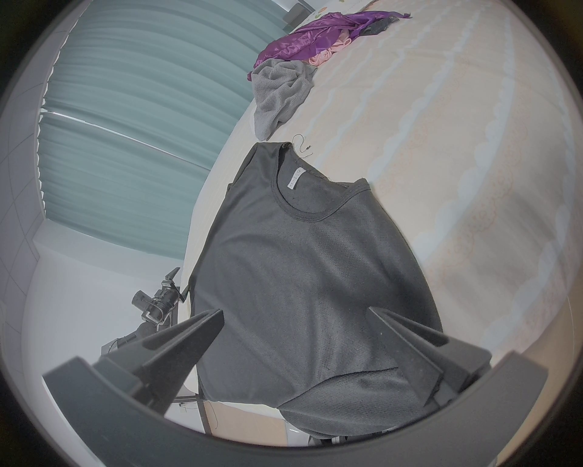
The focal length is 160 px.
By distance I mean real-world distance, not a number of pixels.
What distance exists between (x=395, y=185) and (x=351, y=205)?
4.2 centimetres

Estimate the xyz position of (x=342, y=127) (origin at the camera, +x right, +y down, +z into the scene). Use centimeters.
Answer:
(6.6, -13.6, 17.3)

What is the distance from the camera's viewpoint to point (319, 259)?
0.147 m

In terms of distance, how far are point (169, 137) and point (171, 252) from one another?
5.925 feet

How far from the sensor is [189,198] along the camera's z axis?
166.8 cm

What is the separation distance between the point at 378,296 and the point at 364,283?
0.014 m

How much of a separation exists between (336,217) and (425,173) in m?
0.086

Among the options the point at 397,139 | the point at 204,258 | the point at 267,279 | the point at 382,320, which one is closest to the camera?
the point at 382,320

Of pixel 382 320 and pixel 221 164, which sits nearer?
pixel 382 320

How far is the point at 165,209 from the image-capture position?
163.8cm

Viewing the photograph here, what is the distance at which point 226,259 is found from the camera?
327 mm

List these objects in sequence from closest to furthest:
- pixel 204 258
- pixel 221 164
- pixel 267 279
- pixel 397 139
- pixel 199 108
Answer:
1. pixel 397 139
2. pixel 267 279
3. pixel 204 258
4. pixel 221 164
5. pixel 199 108

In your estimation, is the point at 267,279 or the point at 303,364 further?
the point at 267,279

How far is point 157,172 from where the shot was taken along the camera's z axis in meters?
1.295

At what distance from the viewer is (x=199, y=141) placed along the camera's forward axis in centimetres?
127.4

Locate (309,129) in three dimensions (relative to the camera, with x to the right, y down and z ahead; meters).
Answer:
(0.030, -0.167, 0.225)

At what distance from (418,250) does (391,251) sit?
1.9 centimetres

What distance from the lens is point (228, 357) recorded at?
223 mm

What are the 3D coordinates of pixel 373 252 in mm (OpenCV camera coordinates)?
(62, 14, 109)

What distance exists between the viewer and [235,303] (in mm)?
248

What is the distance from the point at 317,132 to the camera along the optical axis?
20.8 cm

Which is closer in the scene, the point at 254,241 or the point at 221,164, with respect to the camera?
the point at 254,241

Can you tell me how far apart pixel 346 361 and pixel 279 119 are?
16.08 inches
